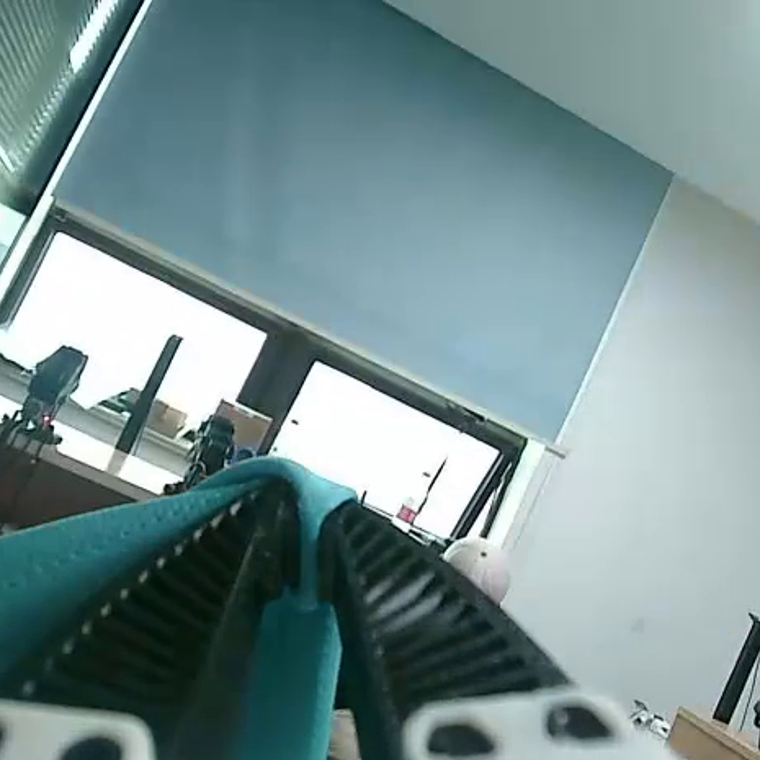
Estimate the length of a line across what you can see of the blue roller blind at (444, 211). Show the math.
Physical span ≈ 181.1 cm
Endpoints: (126, 56), (616, 296)
Span in the image = √((616 − 126)² + (296 − 56)²) = 546 px
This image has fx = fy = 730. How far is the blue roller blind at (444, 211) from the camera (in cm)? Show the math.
Distance = focal length × physical span ÷ span in the image = 730 × 181.1 ÷ 546 = 242.1 cm
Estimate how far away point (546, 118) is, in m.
2.53
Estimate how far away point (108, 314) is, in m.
2.48
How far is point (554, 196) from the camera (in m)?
2.55
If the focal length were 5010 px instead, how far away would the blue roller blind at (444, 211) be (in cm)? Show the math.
Distance = focal length × physical span ÷ span in the image = 5010 × 181.1 ÷ 546 = 1661.7 cm
